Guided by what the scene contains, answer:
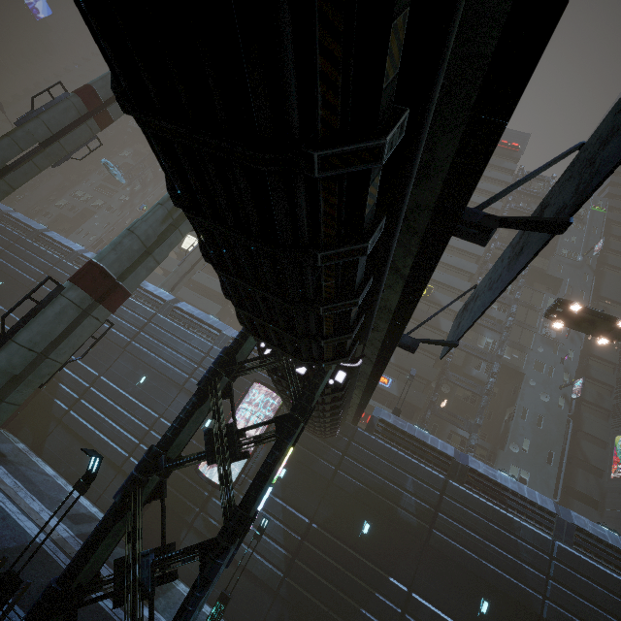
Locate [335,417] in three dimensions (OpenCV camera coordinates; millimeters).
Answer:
(1096, 4748, 13750)

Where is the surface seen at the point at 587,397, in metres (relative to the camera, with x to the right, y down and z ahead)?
(30.31, 9.50, 33.97)

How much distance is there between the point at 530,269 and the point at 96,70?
346 feet

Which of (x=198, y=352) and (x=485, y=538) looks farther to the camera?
(x=198, y=352)

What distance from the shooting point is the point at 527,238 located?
20.7 ft

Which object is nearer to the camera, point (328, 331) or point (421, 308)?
point (328, 331)

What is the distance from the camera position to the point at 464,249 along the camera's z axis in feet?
128

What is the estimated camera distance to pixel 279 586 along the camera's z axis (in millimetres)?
16953

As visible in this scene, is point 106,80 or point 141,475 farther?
point 106,80

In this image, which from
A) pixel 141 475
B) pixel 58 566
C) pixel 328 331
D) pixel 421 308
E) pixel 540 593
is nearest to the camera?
pixel 328 331

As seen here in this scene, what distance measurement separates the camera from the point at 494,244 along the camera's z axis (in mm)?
40938

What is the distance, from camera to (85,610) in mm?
11586

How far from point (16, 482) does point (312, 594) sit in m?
16.7

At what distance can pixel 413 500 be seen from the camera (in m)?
18.2

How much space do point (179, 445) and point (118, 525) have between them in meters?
2.03

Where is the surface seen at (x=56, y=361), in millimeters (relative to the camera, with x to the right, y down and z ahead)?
(-9589, 1925, 11734)

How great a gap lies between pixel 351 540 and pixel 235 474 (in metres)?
7.76

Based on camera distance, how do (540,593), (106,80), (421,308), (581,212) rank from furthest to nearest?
(581,212) > (421,308) > (106,80) > (540,593)

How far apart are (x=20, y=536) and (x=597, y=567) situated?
27847mm

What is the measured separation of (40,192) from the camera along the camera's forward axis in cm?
5422

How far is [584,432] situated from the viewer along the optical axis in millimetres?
32531

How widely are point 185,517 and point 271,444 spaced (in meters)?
6.23

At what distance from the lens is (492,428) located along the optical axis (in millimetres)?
35688
